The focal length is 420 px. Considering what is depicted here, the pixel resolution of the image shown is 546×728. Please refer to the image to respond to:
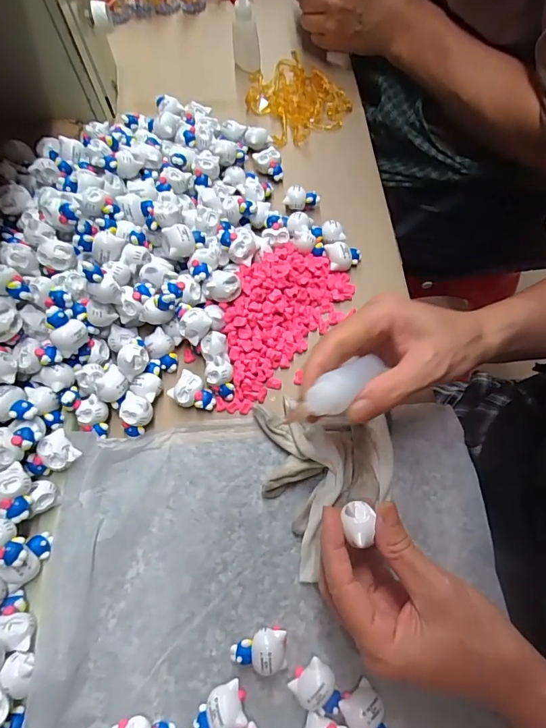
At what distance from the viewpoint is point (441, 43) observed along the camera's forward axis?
41.4 cm

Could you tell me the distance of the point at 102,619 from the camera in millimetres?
290

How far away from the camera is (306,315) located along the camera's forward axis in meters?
0.365

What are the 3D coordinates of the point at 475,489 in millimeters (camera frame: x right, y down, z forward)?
(155, 96, 308)

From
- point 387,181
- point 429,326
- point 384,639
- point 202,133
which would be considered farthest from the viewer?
point 387,181

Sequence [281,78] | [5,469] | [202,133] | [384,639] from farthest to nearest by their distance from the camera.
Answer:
[281,78]
[202,133]
[5,469]
[384,639]

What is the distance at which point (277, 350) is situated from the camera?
0.355 metres

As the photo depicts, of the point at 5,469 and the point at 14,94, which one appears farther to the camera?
the point at 14,94

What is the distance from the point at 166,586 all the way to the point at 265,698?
0.312 feet

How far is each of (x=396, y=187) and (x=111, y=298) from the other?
15.21 inches

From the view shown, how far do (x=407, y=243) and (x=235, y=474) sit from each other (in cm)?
42.6

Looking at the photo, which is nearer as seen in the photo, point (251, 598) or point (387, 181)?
point (251, 598)

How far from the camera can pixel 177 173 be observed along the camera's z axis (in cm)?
39.6

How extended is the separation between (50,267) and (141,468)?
16.8 centimetres

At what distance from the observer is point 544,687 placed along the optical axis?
0.199m

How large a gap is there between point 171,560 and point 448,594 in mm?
185

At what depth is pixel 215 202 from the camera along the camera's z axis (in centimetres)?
39.1

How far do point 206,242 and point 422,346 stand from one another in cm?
21.2

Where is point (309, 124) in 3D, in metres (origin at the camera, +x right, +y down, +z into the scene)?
(0.042, -0.257, 0.460)

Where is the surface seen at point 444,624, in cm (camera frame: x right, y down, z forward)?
(8.8, 13.3, 20.6)

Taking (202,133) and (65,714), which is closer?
(65,714)

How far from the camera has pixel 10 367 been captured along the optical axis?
303 mm

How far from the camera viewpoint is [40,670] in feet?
0.840
